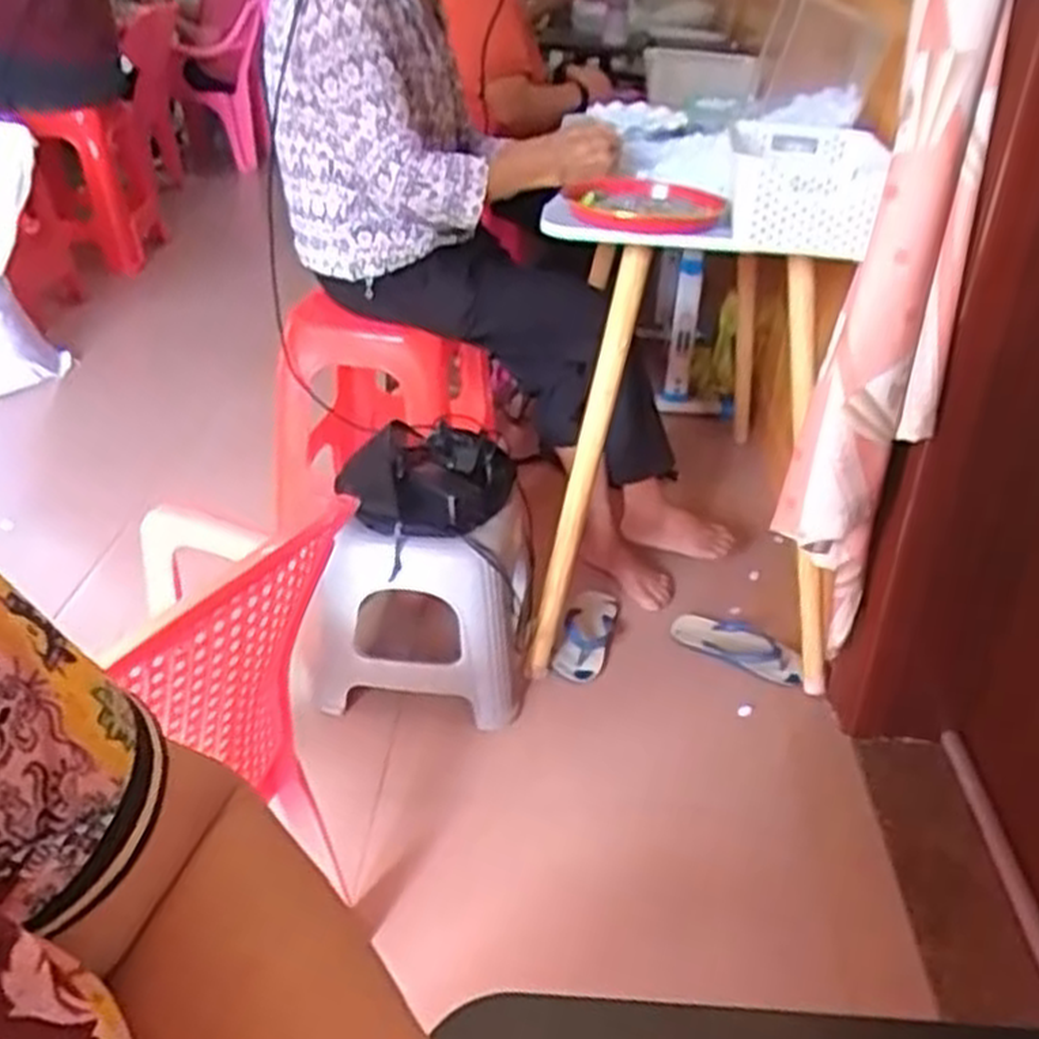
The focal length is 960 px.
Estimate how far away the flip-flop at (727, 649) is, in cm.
167.7
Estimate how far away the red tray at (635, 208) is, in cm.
131.9
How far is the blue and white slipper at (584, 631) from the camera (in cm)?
168.1
